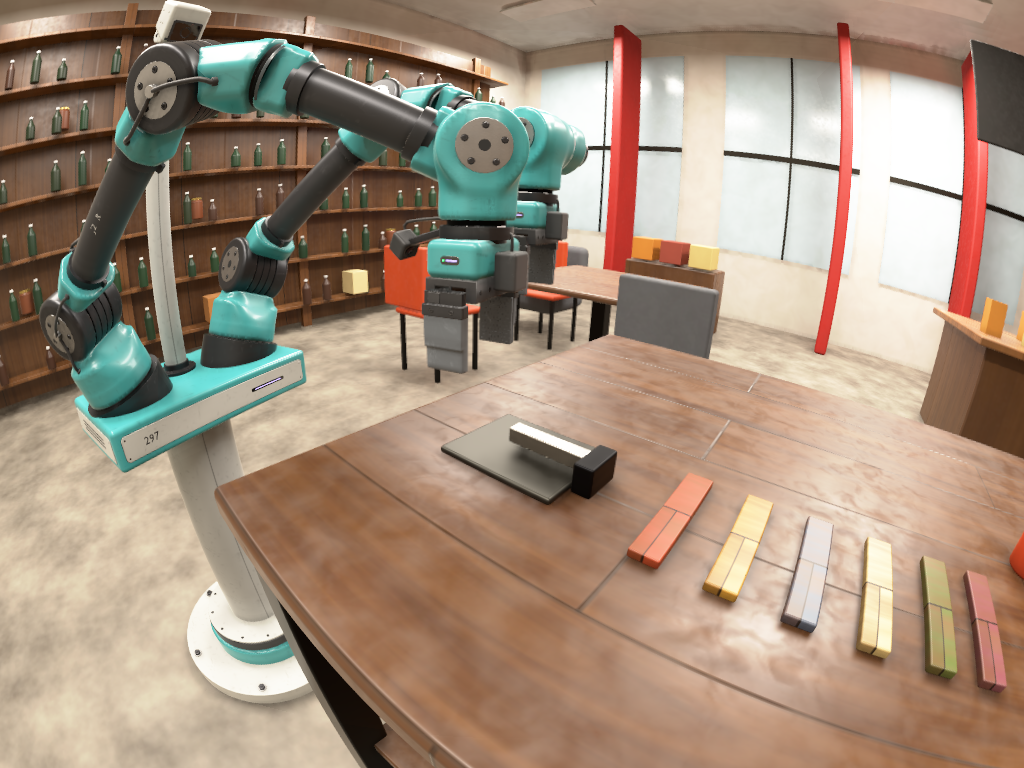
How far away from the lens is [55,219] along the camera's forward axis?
2057 millimetres

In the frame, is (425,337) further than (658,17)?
No

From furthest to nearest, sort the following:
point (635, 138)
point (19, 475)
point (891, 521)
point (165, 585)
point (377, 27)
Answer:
point (635, 138) > point (377, 27) > point (19, 475) > point (165, 585) > point (891, 521)

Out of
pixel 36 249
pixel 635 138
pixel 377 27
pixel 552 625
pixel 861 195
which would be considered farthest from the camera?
pixel 635 138

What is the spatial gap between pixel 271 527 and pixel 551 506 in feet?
0.855

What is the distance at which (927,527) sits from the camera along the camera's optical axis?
13.29 inches

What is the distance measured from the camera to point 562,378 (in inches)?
28.58

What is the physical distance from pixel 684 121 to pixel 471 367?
4.656 metres

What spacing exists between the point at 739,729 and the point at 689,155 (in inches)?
250.98

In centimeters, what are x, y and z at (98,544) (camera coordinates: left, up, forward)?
(168.7, -65.5, 120.5)

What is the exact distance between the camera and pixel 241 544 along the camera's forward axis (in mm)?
352

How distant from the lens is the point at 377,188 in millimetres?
4475

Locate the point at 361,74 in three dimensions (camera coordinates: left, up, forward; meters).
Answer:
(1.591, 3.272, 3.805)

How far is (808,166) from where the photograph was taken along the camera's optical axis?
4.221m

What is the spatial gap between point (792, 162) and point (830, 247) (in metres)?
1.141

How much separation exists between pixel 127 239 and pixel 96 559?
286.8cm

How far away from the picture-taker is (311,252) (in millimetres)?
4115

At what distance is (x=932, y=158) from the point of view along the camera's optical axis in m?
3.120

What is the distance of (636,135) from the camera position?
5223 mm

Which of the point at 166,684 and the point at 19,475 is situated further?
the point at 19,475

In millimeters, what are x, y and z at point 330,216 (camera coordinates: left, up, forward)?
(1861, 1717, 4153)

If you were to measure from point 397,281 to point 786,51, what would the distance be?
5.551 meters
